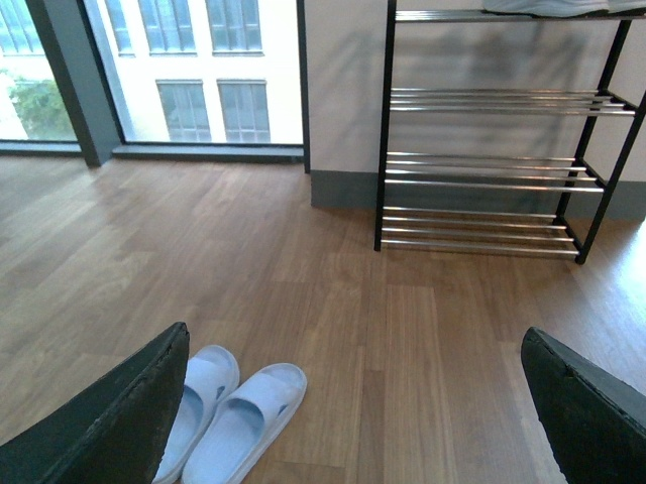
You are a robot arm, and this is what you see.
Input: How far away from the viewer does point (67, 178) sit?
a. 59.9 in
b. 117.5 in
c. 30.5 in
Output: a
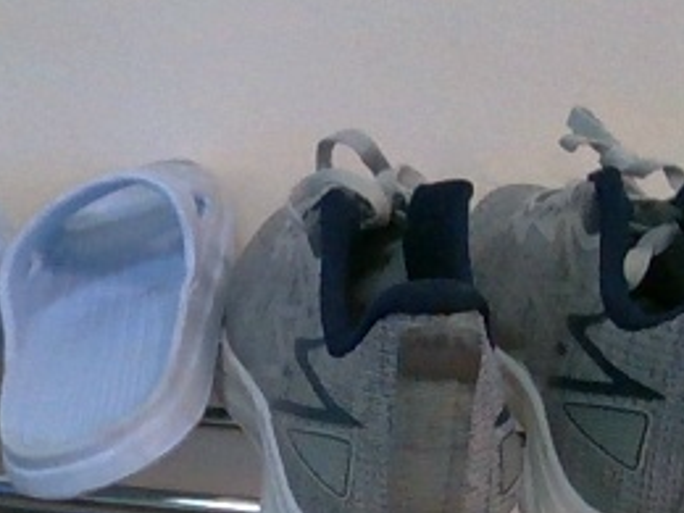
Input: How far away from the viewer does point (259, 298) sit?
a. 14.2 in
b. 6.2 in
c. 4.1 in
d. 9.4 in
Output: a
